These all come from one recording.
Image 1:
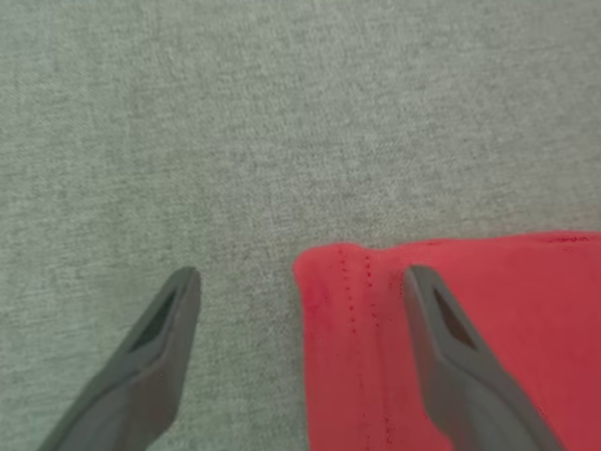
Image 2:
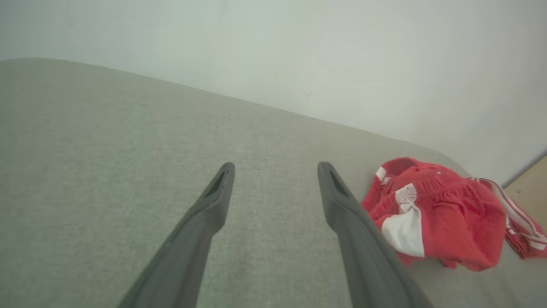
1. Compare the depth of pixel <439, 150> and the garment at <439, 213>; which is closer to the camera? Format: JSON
{"result": "garment at <439, 213>"}
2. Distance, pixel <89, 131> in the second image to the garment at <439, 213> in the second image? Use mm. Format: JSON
{"result_mm": 363}
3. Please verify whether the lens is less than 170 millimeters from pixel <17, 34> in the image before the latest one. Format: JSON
{"result": true}
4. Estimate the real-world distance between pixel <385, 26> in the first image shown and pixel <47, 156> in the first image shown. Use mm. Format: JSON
{"result_mm": 94}
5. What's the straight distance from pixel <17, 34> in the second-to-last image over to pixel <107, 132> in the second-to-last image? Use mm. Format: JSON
{"result_mm": 39}
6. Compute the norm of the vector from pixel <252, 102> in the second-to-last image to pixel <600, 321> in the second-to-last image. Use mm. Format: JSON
{"result_mm": 100}
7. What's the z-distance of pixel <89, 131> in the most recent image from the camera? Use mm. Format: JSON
{"result_mm": 220}
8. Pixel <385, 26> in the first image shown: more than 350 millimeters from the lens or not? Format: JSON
{"result": false}
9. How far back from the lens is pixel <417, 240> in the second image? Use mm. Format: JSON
{"result_mm": 176}
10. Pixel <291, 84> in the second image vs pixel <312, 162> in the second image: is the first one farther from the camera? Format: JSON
{"result": true}
